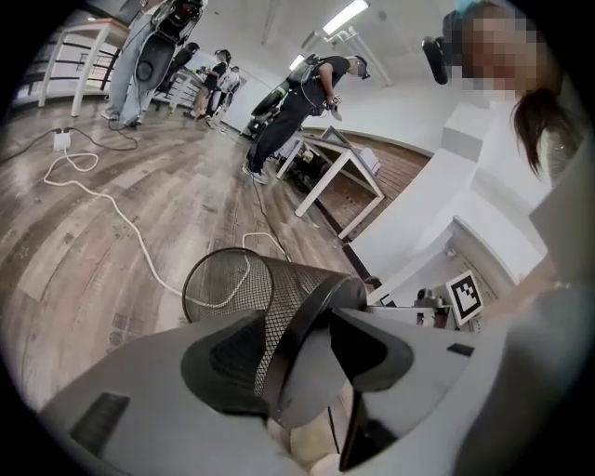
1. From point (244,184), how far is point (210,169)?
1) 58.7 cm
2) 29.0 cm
2
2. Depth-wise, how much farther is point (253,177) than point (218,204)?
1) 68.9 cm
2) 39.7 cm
1
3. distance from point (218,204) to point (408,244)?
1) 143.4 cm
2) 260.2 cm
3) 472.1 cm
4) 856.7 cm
1
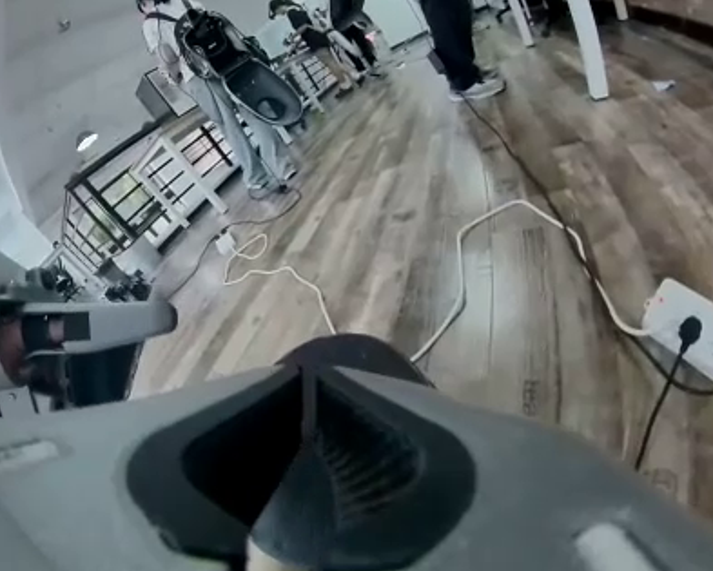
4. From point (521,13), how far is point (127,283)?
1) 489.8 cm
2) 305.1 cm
2
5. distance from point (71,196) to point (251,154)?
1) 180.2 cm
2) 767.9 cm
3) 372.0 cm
1
